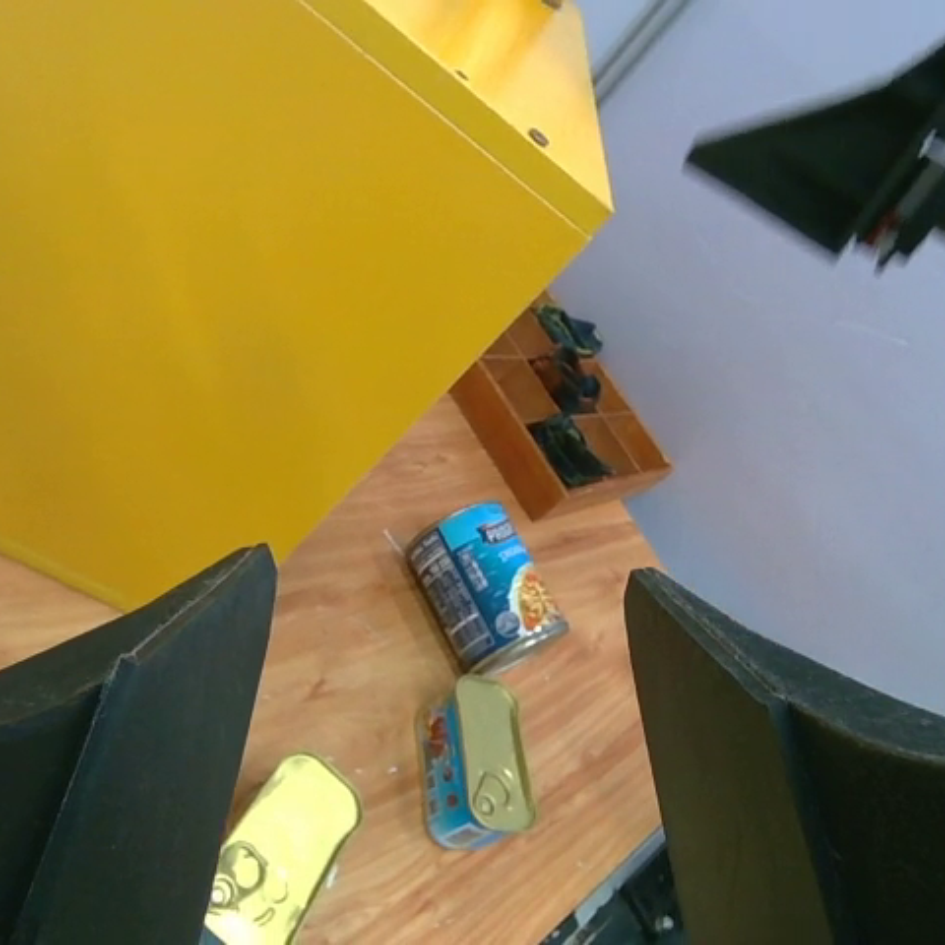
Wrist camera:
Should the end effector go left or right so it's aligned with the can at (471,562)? right
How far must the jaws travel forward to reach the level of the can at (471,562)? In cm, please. About 23.3 centimetres along the axis.
